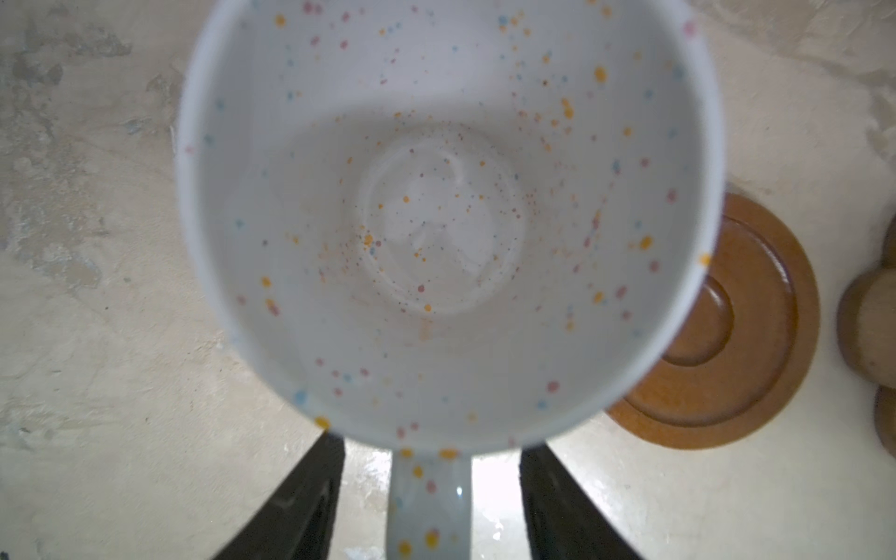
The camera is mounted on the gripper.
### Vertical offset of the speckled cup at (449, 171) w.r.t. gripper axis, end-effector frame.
You need 6.2 cm up.

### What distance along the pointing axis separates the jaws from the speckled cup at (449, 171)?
Approx. 8.2 cm.

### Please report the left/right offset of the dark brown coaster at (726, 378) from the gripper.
I'd say 13.6 cm to the right.

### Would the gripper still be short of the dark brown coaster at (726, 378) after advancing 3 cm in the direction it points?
yes

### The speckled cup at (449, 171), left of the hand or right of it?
Right!

